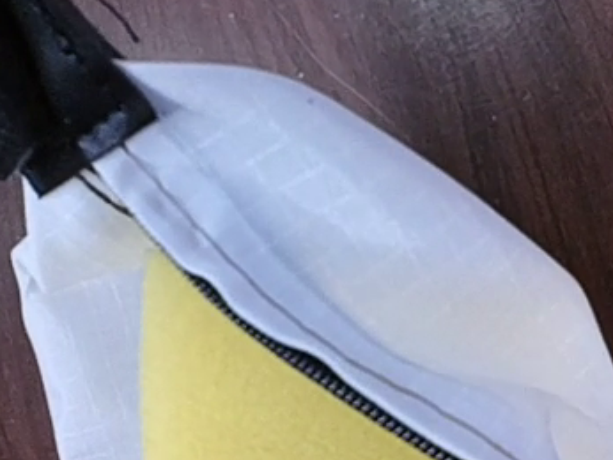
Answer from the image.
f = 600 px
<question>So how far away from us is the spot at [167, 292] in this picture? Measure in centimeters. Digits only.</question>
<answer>8.8</answer>
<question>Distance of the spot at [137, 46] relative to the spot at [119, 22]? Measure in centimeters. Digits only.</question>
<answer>1.6</answer>
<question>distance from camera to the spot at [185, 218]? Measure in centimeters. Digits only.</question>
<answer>7.7</answer>
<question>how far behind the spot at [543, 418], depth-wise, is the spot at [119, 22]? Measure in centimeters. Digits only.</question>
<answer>13.8</answer>
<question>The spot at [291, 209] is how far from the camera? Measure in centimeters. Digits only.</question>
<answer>8.2</answer>
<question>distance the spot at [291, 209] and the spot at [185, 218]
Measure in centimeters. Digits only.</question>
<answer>1.5</answer>
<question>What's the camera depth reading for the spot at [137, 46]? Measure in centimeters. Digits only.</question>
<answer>20.8</answer>
